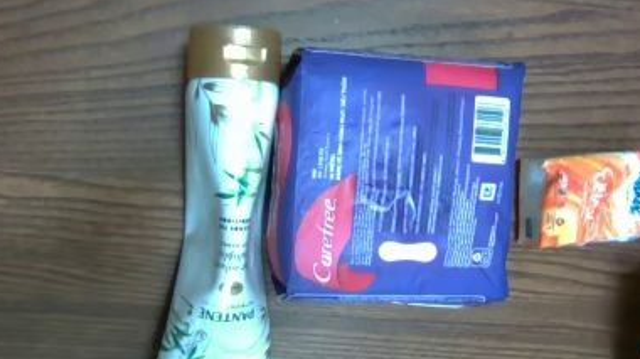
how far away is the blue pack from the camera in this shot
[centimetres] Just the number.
26.7
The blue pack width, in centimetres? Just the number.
12.2
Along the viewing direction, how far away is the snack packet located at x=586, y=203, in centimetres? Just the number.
30.8
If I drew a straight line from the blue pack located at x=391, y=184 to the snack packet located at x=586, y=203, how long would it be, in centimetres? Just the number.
12.8
